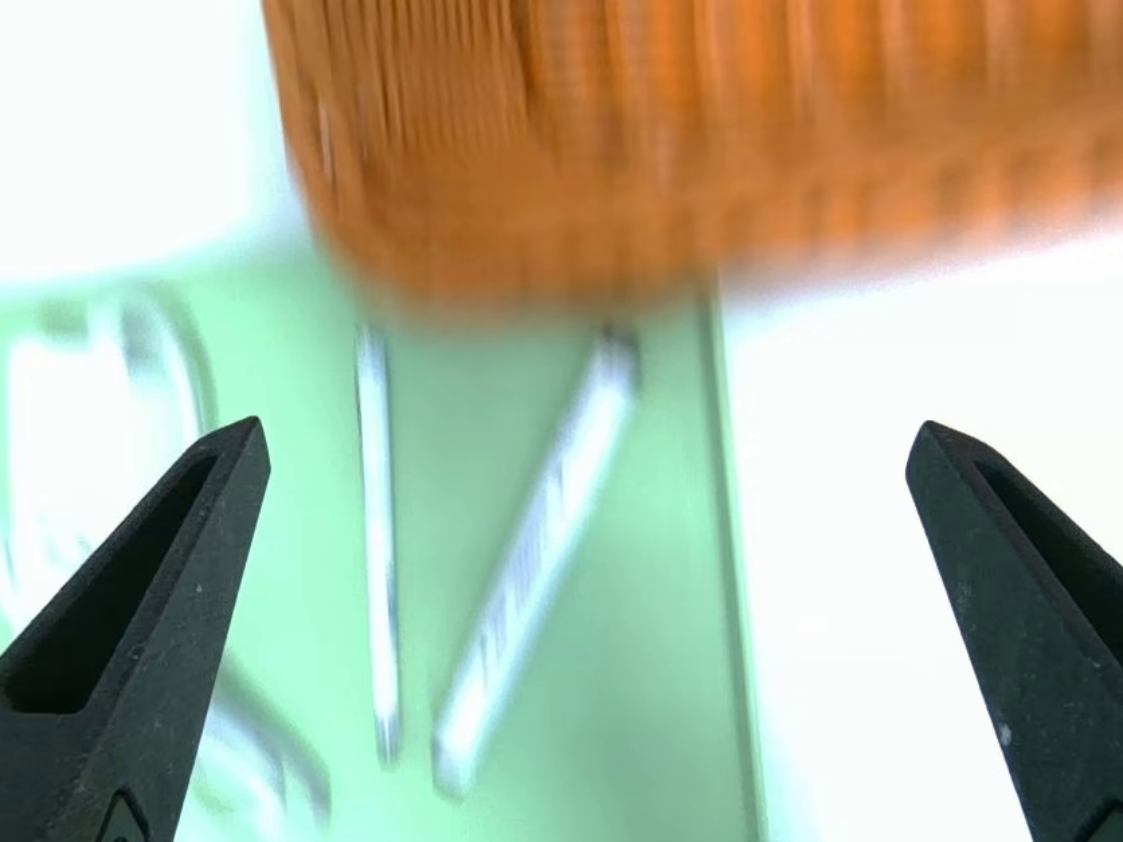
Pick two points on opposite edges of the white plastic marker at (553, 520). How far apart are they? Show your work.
True size ≈ 16.9 cm
Edge pixels: (440, 788), (630, 339)
Size in pixels = √((630 − 440)² + (788 − 339)²) = 488 px
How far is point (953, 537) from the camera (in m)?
0.11
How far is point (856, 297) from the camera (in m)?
0.25
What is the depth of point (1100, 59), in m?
0.21
